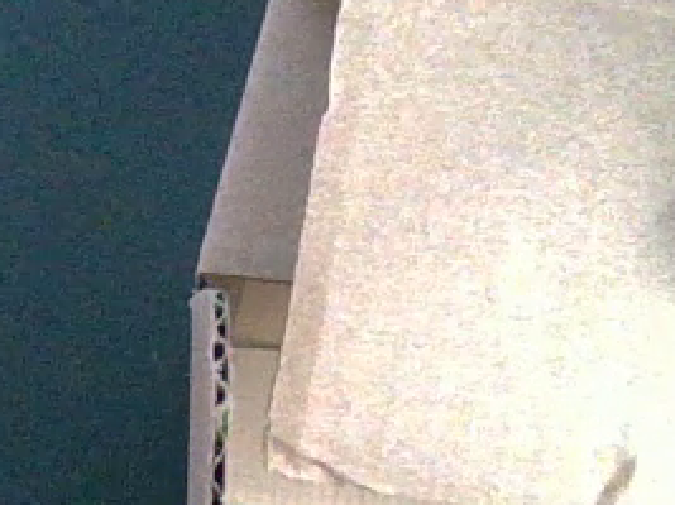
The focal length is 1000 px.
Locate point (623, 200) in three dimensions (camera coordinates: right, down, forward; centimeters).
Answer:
(2.6, -0.4, 9.8)

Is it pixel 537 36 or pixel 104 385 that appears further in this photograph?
pixel 104 385

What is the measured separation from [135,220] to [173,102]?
0.05 meters

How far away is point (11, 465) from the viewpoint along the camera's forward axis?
283 mm

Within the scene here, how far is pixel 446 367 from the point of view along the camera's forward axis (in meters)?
0.09

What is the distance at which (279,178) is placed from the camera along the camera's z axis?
0.12 meters

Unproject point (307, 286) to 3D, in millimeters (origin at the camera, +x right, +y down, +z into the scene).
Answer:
(-3, 3, 93)

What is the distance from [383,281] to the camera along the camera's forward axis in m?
0.09

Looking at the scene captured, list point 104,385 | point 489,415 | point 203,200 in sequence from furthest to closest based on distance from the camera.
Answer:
1. point 203,200
2. point 104,385
3. point 489,415

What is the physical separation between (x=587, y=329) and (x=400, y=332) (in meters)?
0.02

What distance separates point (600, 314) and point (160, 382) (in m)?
0.22

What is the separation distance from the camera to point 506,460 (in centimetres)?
9.5

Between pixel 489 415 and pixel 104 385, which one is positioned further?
pixel 104 385

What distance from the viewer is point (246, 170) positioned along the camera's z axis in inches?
4.84

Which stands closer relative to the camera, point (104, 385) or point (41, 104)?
point (104, 385)

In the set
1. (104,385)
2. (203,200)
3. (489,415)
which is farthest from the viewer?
(203,200)

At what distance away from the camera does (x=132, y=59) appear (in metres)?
0.35

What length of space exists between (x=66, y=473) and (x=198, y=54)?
153mm

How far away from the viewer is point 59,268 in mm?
312

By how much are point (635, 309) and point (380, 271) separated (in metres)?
0.02

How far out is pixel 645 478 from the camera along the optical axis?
0.10 m

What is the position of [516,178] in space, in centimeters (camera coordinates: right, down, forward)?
(1.6, -0.7, 9.7)
